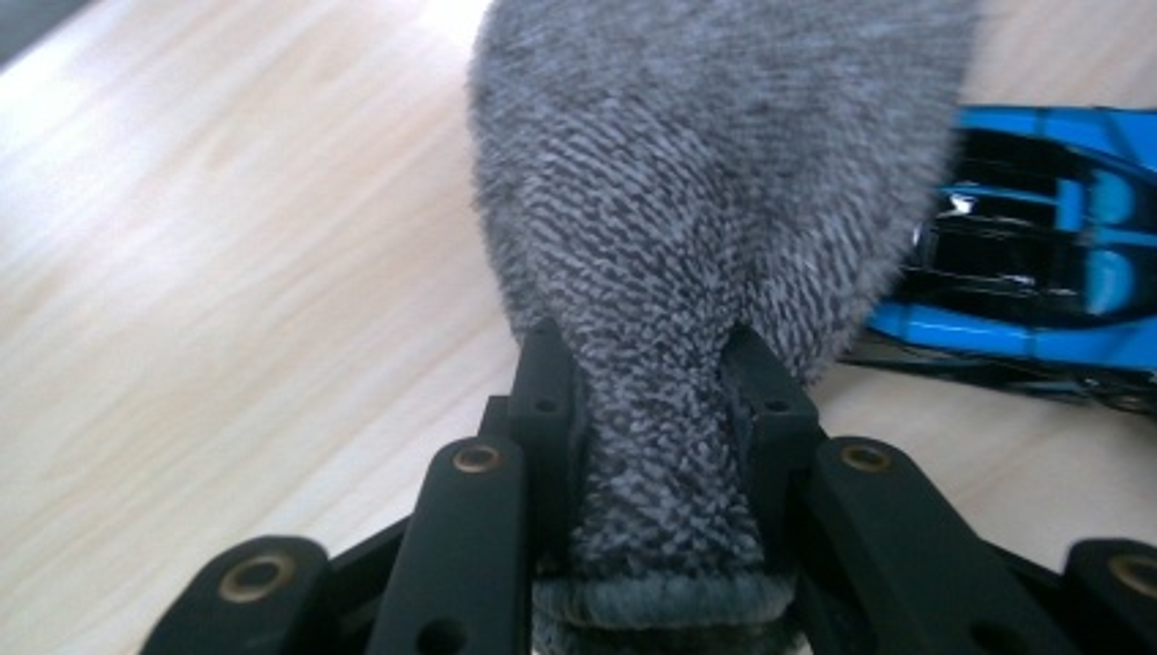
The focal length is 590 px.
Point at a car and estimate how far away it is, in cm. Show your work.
Pixel: (1019, 309)
Endpoints: (1001, 386), (1011, 108)
Apparent size = sqrt((1011 - 1001)^2 + (386 - 108)^2) = 278 px
True size ≈ 6.4 cm
Distance from the camera = focal length * true size / apparent size = 590 * 6.4 / 278 = 13.6 cm
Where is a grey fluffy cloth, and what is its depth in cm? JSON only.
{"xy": [713, 137], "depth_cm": 9.1}
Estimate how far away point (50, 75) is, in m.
0.239
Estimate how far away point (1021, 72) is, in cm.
16.9
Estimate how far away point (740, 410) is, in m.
0.075
